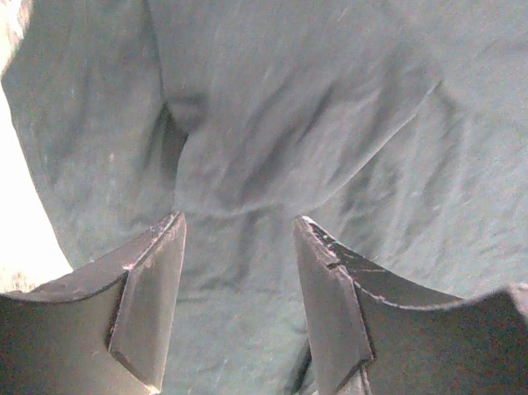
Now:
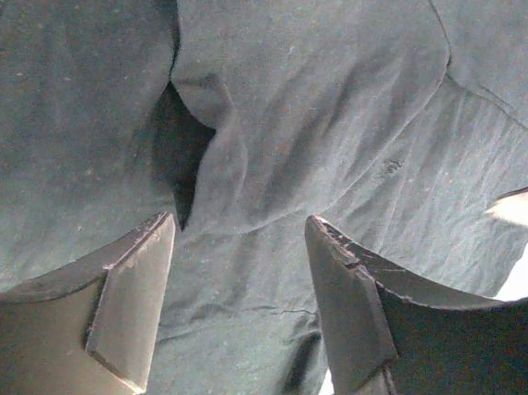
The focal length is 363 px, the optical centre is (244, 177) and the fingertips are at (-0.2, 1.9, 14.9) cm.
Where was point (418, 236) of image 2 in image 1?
[431, 252]
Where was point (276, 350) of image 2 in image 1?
[289, 336]
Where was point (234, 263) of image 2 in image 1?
[238, 244]
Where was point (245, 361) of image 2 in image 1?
[258, 339]
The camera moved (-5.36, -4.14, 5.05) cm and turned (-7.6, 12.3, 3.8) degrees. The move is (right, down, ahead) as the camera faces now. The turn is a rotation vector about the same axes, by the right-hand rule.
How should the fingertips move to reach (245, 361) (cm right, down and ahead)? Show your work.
In image 1: (258, 339)
Lens distortion: small
Corrected for the turn = (258, 339) rotated by (7.6, -12.3, -3.8) degrees = (189, 287)
Parallax in y = 287 - 361 = -74 px
Pixels from centre = 287 - 177 = 110 px
Depth = (focal length * move down - pixels from centre * move ahead) / parallax = (363 * (-4.14) - 110 * 5.05) / (-74) = (-1502.82 - 555.5) / (-74) = -2058.32 / (-74) = 27.8 cm
Right of the camera: about 0.1 cm
Down from the camera: about 14.3 cm
Offset = (right, down, depth) - fingertips = (0.1, 14.3, 27.8) - (-0.2, 1.9, 14.9) = (0.3, 12.4, 12.9) cm
Between the fingers? no
